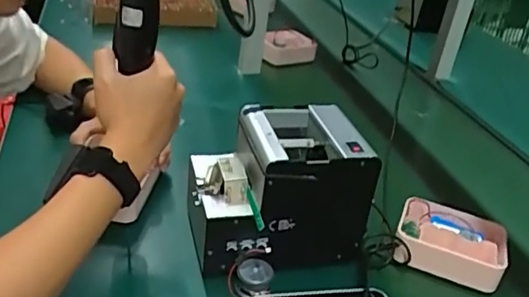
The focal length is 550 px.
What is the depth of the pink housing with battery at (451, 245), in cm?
67.7
